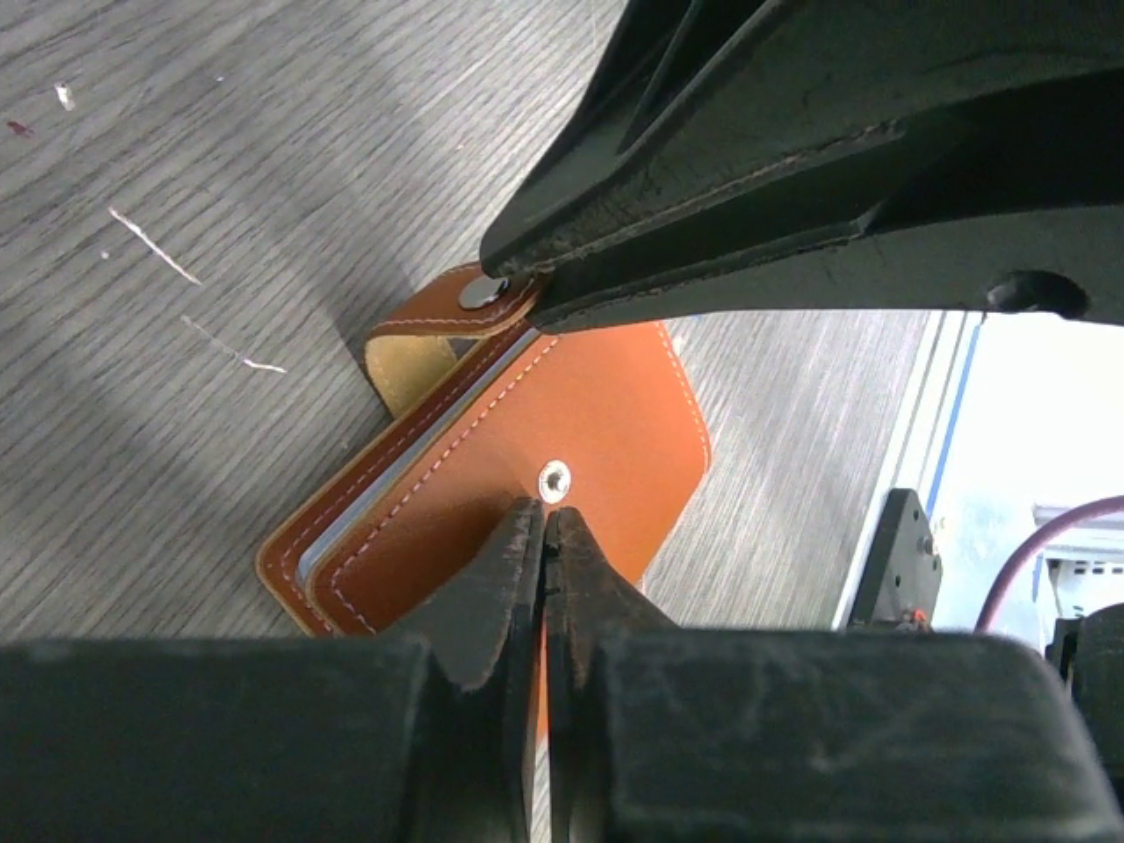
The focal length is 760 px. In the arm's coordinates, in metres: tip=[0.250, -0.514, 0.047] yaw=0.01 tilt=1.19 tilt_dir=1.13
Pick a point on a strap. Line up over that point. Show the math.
Strap: pixel (410, 350)
Where the gripper would land: (444, 516)
Offset right in the picture ≈ -0.022 m
Offset up in the picture ≈ 0.032 m
Picture right, in the arm's axes = (cos(yaw), sin(yaw)) = (cos(0.01), sin(0.01)) = (1.000, 0.010)
Picture up, in the arm's axes = (-sin(yaw), cos(yaw)) = (-0.010, 1.000)
Move = offset right × picture right + offset up × picture up = -0.022 × (1.000, 0.010) + 0.032 × (-0.010, 1.000) = (-0.022, 0.032) m
Goal = tip + move = (0.250, -0.514) + (-0.022, 0.032) = (0.228, -0.482) m
Distance to move = √((-0.022)² + 0.032²) = 0.039 m
Already lined up (within 0.02 m)? 0.039 ≥ 0.02, so no
